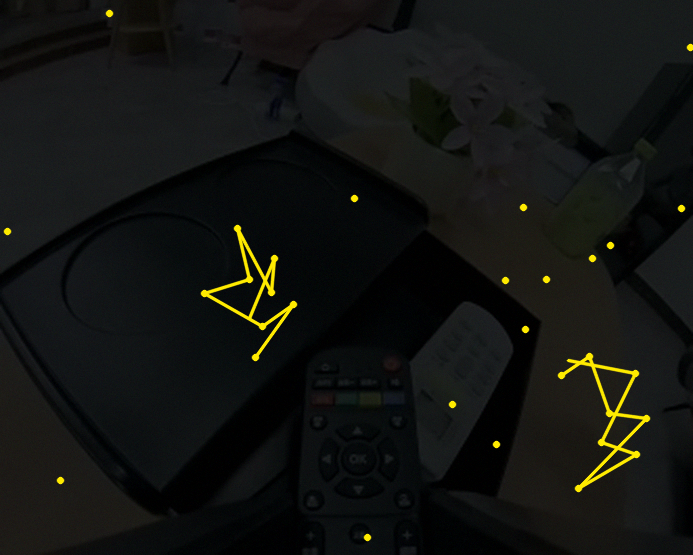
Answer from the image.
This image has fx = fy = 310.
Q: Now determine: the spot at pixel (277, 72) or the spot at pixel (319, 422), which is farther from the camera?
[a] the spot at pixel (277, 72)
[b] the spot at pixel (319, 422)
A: [a]
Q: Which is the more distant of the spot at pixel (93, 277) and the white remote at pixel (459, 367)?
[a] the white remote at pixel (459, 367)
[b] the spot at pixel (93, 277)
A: [a]
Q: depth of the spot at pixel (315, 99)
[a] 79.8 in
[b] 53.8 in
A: [b]
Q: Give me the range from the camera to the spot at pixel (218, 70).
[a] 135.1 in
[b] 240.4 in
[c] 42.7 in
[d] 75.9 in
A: [d]
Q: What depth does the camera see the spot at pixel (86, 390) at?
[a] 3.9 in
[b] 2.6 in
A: [a]
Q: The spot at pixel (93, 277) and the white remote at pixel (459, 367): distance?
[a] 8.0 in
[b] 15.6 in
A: [a]
